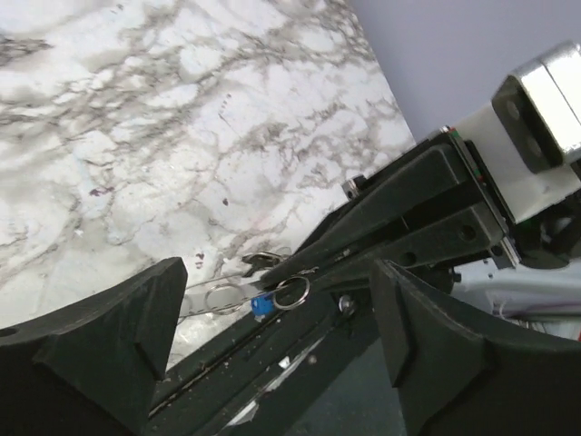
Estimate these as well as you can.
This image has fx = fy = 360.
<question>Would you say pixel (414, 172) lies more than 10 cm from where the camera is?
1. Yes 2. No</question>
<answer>1</answer>
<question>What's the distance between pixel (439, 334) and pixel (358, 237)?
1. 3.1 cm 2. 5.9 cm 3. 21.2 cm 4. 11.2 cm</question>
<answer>4</answer>
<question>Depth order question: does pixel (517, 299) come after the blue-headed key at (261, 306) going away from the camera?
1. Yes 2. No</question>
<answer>1</answer>
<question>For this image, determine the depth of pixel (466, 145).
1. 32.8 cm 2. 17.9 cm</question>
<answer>2</answer>
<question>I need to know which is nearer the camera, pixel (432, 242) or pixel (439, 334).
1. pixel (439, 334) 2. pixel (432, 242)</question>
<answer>1</answer>
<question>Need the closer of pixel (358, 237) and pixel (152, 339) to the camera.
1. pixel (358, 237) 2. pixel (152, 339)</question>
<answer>2</answer>
